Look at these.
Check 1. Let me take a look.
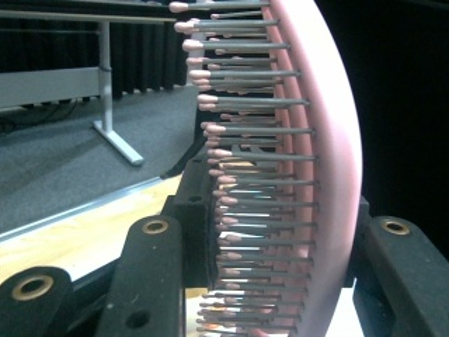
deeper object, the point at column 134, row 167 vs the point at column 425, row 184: the point at column 134, row 167
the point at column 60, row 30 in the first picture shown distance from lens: 1.58 m
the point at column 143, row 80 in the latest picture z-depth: 2.35 m
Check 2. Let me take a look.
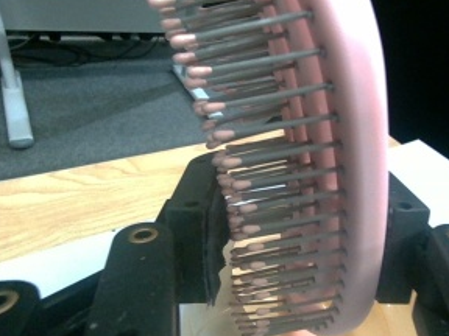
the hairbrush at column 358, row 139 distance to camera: 0.06 m
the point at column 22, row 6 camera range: 1.27 m
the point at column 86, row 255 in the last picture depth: 0.23 m
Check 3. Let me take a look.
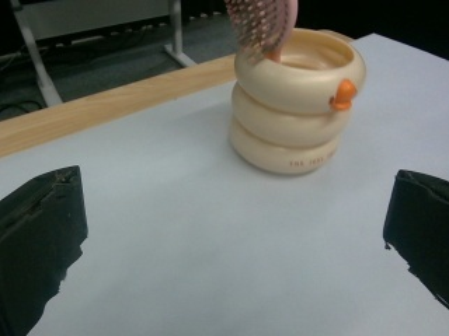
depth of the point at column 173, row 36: 1.70 m
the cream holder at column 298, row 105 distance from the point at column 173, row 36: 1.67 m
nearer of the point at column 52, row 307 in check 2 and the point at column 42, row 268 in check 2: the point at column 52, row 307 in check 2
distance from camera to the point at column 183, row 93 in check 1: 2.55 m
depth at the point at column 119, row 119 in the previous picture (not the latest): 1.42 m
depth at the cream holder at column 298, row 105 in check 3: 0.22 m
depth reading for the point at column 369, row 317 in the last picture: 0.19 m
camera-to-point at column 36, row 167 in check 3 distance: 0.27 m
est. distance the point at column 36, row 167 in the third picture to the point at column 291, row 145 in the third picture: 0.23 m
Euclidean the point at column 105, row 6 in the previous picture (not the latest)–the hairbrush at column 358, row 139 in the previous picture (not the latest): 1.55 m
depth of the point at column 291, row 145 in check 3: 0.25 m
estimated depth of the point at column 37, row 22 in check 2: 1.33 m
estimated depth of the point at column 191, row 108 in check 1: 2.34 m
